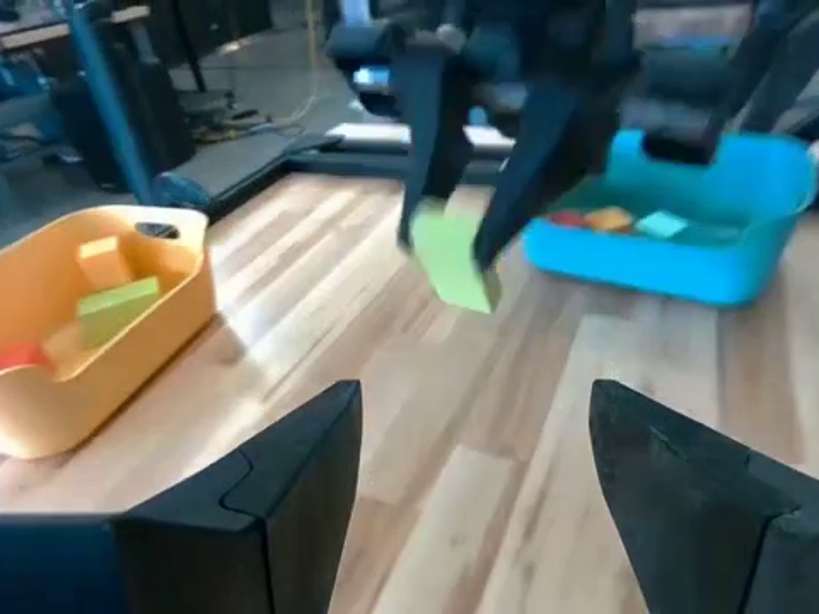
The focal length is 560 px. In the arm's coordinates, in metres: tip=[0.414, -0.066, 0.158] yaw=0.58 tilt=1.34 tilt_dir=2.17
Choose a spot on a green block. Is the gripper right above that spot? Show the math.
Green block: at (441, 231)
Spot straight below the gripper: below the image
Gap right in the image ≈ -0.009 m
Gap up in the image ≈ 0.128 m
Image right, in the arm's axes = (cos(yaw), sin(yaw)) = (cos(0.58), sin(0.58)) = (0.836, 0.548)
Image up, in the arm's axes = (-sin(yaw), cos(yaw)) = (-0.548, 0.836)
Move = gap right · image right + gap up · image up = -0.009 · (0.836, 0.548) + 0.128 · (-0.548, 0.836) = (-0.078, 0.102) m
Target = tip + move = (0.414, -0.066) + (-0.078, 0.102) = (0.336, 0.036) m
Length of the move = √((-0.078)² + 0.102²) = 0.128 m
Lined up (within 0.02 m)? 0.128 ≥ 0.02, so no
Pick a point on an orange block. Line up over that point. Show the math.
Orange block: at (99, 256)
Spot straight below the gripper: below the image
Gap right in the image ≈ -0.282 m
Gap up in the image ≈ 0.301 m
Image right, in the arm's axes = (cos(yaw), sin(yaw)) = (cos(0.58), sin(0.58)) = (0.836, 0.548)
Image up, in the arm's axes = (-sin(yaw), cos(yaw)) = (-0.548, 0.836)
Move = gap right · image right + gap up · image up = -0.282 · (0.836, 0.548) + 0.301 · (-0.548, 0.836) = (-0.401, 0.097) m
Target = tip + move = (0.414, -0.066) + (-0.401, 0.097) = (0.013, 0.031) m
Length of the move = √((-0.401)² + 0.097²) = 0.413 m
Lined up before the move (within 0.02 m)? 0.413 ≥ 0.02, so no
